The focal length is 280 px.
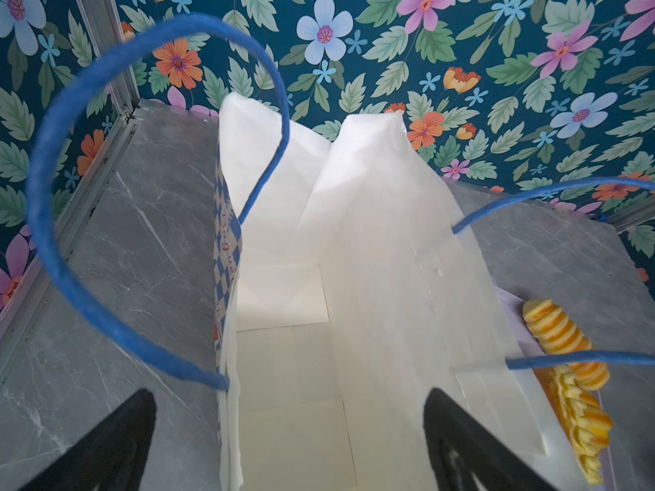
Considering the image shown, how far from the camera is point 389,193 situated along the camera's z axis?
9.79 inches

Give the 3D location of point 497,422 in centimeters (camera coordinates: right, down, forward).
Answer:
(9.4, 9.3, 16.8)

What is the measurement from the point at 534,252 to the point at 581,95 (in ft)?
0.918

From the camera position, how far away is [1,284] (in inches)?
12.04

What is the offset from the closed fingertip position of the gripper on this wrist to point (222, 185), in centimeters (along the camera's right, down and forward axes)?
(-4.9, -8.5, 6.1)

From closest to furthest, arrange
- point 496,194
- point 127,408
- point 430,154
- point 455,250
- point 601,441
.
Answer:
point 127,408 < point 455,250 < point 601,441 < point 430,154 < point 496,194

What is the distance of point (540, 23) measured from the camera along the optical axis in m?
0.460

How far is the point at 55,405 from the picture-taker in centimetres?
26.6

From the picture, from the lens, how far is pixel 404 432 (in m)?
0.249

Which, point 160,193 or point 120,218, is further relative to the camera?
point 160,193

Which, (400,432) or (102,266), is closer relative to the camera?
(400,432)

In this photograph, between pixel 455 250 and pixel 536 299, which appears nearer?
pixel 455 250

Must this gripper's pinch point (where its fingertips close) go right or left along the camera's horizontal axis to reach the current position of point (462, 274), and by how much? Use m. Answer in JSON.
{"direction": "right", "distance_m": 0.097}

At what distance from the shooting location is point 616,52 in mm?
499

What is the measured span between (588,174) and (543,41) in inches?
14.58

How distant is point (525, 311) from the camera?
0.538 meters

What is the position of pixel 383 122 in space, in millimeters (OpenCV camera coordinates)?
(40, -86, 213)

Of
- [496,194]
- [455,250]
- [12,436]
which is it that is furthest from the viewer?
[496,194]

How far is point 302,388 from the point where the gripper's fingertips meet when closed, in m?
0.302

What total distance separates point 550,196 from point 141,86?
962 mm

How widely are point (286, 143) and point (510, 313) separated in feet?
1.816

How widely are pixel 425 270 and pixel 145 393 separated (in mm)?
190

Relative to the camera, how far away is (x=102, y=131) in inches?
18.16

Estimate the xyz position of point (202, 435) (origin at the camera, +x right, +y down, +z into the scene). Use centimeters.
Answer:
(-14.8, 20.9, 30.4)

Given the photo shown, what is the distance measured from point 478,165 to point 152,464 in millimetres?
769

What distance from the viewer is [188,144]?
19.11 inches

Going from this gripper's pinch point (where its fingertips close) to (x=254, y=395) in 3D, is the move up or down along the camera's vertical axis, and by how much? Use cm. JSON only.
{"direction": "down", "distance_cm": 12.8}
